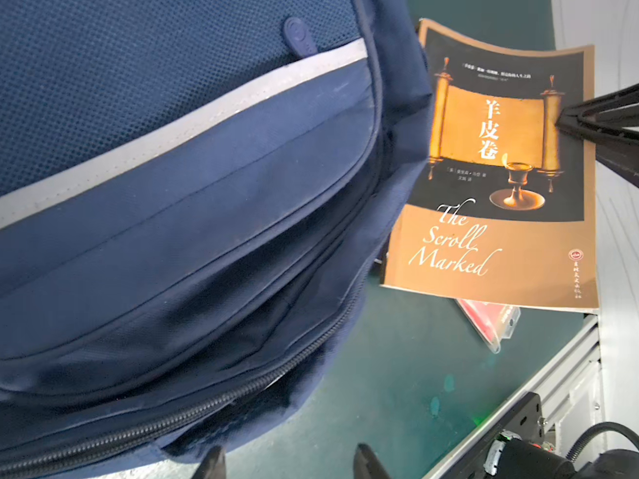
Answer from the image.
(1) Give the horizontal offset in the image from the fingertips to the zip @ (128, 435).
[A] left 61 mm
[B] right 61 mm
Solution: A
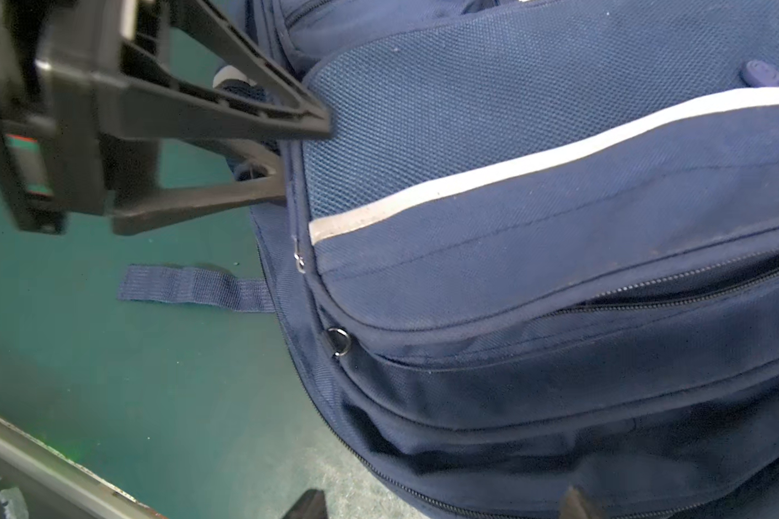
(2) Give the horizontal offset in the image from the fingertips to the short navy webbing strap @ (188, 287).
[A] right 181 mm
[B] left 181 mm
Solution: B
